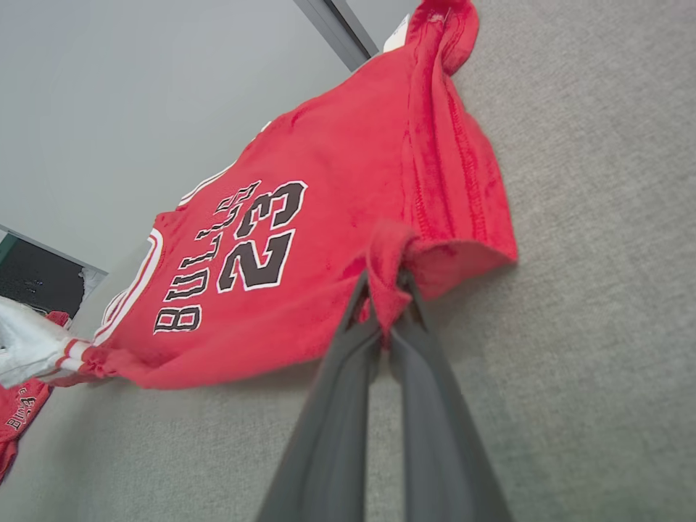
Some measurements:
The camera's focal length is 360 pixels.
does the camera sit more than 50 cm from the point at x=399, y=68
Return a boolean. False
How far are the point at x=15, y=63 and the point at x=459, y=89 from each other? 82.2 cm
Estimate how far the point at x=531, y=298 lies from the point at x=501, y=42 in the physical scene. 17.3 cm
